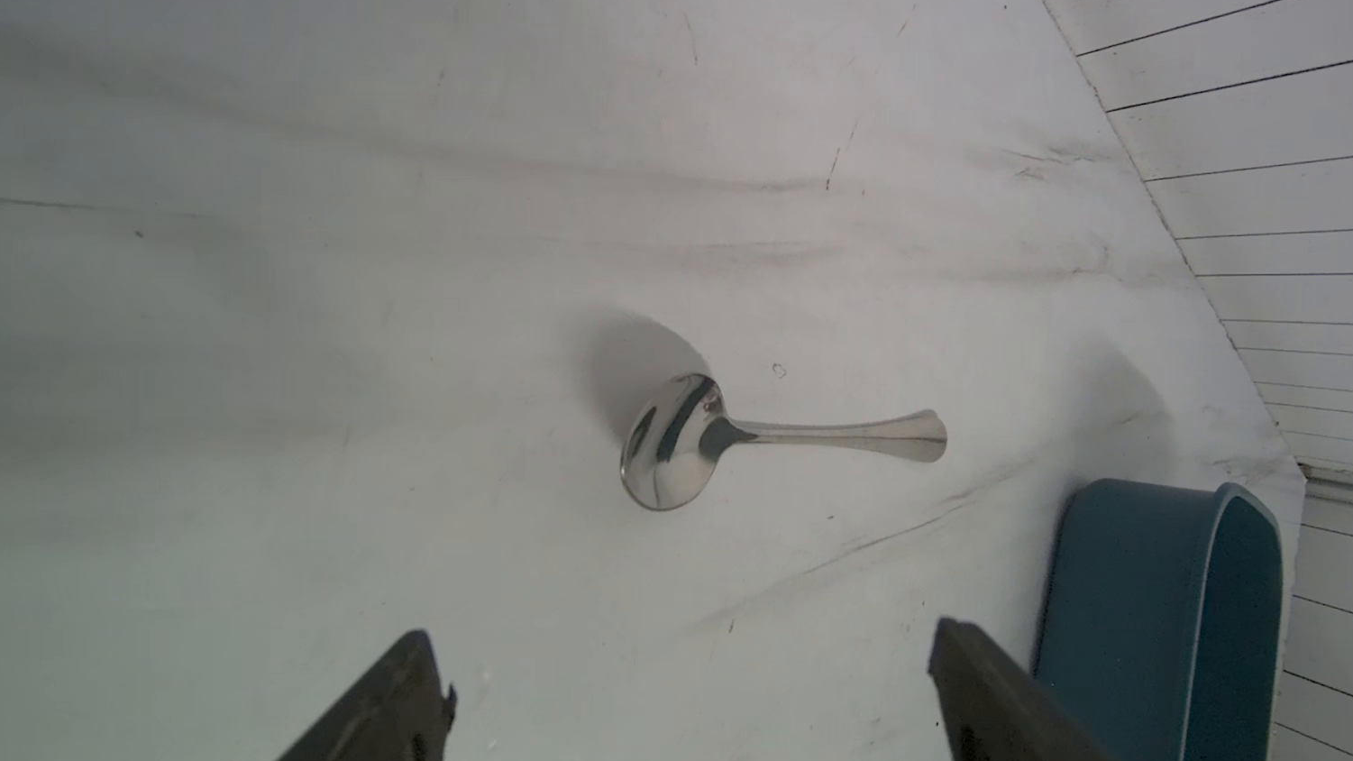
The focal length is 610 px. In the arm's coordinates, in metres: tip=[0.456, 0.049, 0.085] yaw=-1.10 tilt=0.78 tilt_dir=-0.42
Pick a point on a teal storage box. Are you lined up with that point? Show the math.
Teal storage box: at (1138, 653)
Where the gripper would land if lowered vertically: (500, 519)
Error right in the picture ≈ 0.277 m
Error up in the picture ≈ -0.100 m
Picture right, in the arm's axes = (cos(yaw), sin(yaw)) = (cos(-1.10), sin(-1.10)) = (0.454, -0.891)
Picture up, in the arm's axes = (-sin(yaw), cos(yaw)) = (0.891, 0.454)
Move = error right * picture right + error up * picture up = 0.277 * (0.454, -0.891) + (-0.100) * (0.891, 0.454) = (0.037, -0.292) m
Target = tip + move = (0.456, 0.049) + (0.037, -0.292) = (0.493, -0.243) m
Distance to move = sqrt(0.037^2 + (-0.292)^2) = 0.294 m
Lined up (within 0.02 m)? 0.294 >= 0.02, so no
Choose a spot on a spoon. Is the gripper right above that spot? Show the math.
Spoon: at (763, 440)
Where the gripper would land if lowered vertically: (500, 519)
Error right in the picture ≈ 0.090 m
Error up in the picture ≈ 0.007 m
Picture right, in the arm's axes = (cos(yaw), sin(yaw)) = (cos(-1.10), sin(-1.10)) = (0.454, -0.891)
Picture up, in the arm's axes = (-sin(yaw), cos(yaw)) = (0.891, 0.454)
Move = error right * picture right + error up * picture up = 0.090 * (0.454, -0.891) + 0.007 * (0.891, 0.454) = (0.047, -0.077) m
Target = tip + move = (0.456, 0.049) + (0.047, -0.077) = (0.503, -0.028) m
Distance to move = sqrt(0.047^2 + (-0.077)^2) = 0.090 m
Lined up (within 0.02 m)? 0.090 >= 0.02, so no
